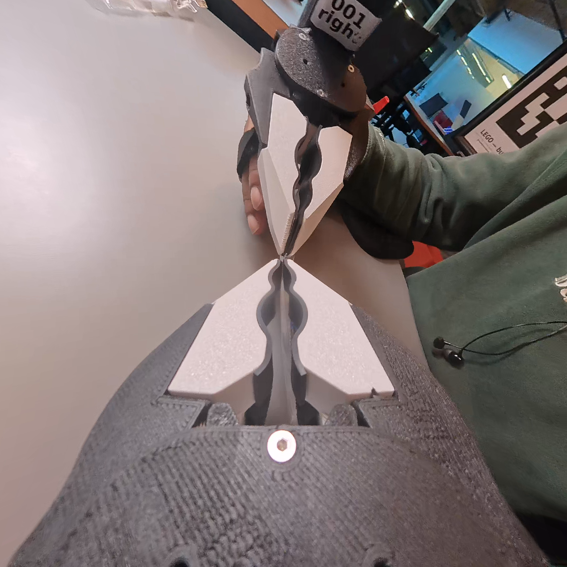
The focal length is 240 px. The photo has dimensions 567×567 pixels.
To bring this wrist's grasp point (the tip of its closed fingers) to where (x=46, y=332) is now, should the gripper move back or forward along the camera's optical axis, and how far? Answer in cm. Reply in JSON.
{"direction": "back", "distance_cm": 3.6}

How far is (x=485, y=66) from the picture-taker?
4.554 meters

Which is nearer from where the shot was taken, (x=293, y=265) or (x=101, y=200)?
(x=293, y=265)

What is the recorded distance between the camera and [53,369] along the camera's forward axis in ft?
0.367

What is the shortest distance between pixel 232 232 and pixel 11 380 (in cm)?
16.2

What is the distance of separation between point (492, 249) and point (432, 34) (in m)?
0.990

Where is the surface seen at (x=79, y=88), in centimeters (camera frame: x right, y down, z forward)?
(-16.6, -15.9, 19.4)

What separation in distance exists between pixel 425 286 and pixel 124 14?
0.518 meters

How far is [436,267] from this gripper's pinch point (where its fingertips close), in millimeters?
304

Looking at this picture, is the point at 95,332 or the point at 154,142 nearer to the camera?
the point at 95,332

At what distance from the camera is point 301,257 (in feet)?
0.854

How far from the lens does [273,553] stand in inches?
1.48

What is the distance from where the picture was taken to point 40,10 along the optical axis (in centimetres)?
20.7

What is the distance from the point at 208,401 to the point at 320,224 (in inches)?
11.27

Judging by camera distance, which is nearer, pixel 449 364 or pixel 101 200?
pixel 101 200

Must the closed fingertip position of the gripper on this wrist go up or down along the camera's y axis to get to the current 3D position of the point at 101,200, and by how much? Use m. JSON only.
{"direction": "up", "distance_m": 0.042}

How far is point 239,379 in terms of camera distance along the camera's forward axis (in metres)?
0.068

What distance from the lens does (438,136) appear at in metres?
2.751

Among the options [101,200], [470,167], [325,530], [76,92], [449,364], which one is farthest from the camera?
[470,167]

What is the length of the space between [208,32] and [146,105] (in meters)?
0.295

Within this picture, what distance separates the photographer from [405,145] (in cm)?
398.3

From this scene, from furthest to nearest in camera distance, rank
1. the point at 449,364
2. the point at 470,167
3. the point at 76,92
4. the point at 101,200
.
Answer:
the point at 470,167
the point at 449,364
the point at 76,92
the point at 101,200

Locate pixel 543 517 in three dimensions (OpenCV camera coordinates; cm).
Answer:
(24.0, 21.7, 22.0)

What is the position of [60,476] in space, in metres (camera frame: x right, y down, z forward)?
(-0.092, 0.080, 0.099)

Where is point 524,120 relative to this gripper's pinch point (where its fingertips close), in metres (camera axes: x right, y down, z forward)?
(0.635, -0.415, 0.475)

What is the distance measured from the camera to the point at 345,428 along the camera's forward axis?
0.055m

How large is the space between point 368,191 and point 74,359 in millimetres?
358
